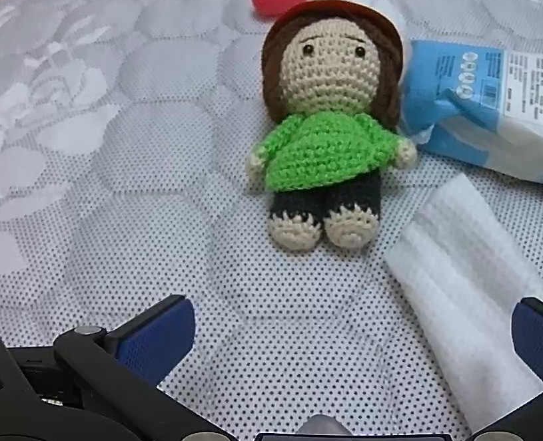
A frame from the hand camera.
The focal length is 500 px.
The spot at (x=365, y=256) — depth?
0.220 metres.
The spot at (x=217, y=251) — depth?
0.227 metres.
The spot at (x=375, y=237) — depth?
0.225 metres.
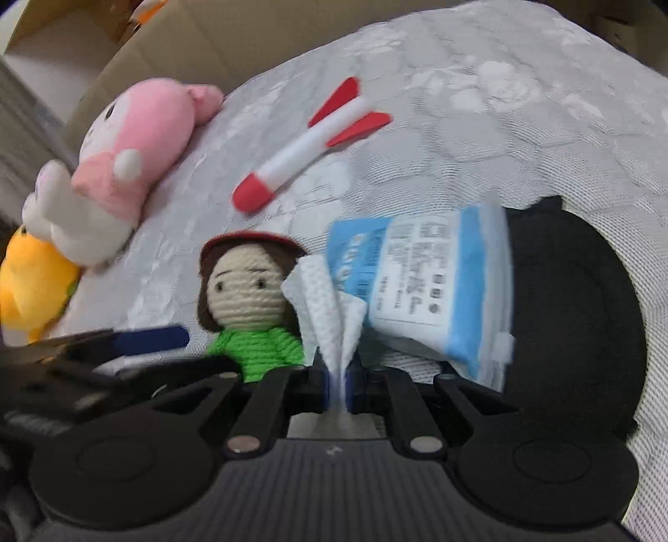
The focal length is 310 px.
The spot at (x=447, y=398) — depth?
0.077 metres.
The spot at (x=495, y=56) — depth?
0.257 metres.
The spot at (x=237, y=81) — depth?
0.620 metres.
